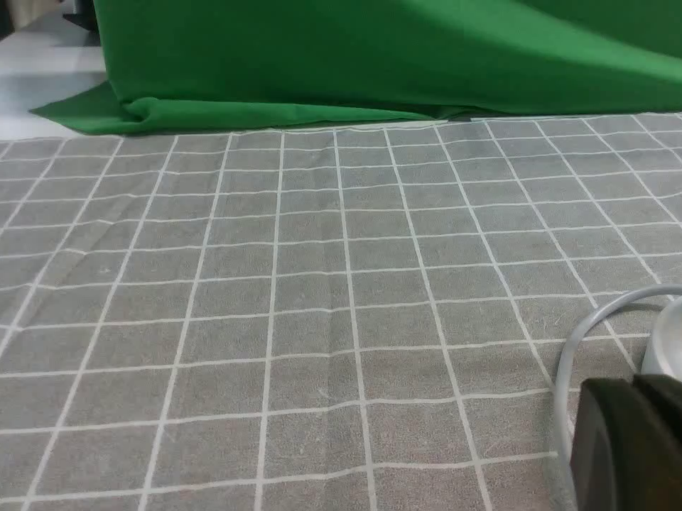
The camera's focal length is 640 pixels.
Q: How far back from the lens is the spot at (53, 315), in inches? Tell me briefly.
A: The estimated depth of the spot at (53, 315) from the camera is 15.4 inches.
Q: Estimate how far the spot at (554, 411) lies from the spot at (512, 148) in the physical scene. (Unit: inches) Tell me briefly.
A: Measured point to point, the spot at (512, 148) and the spot at (554, 411) are 11.8 inches apart.
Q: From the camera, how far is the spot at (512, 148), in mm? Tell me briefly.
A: Measured from the camera, the spot at (512, 148) is 552 millimeters away.
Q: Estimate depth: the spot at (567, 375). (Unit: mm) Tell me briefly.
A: Seen from the camera, the spot at (567, 375) lies at a depth of 329 millimeters.
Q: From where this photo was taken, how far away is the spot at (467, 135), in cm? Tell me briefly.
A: Looking through the camera, the spot at (467, 135) is about 57.8 centimeters away.
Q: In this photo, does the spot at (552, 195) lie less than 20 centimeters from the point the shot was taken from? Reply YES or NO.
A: NO
